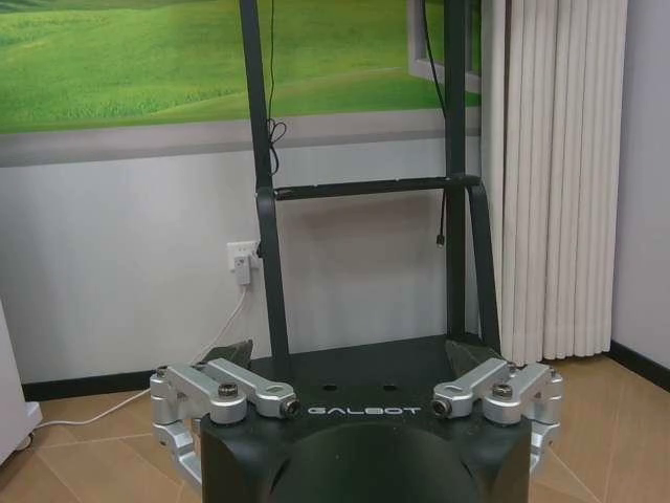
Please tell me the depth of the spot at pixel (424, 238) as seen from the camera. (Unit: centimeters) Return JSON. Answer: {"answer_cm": 125.1}
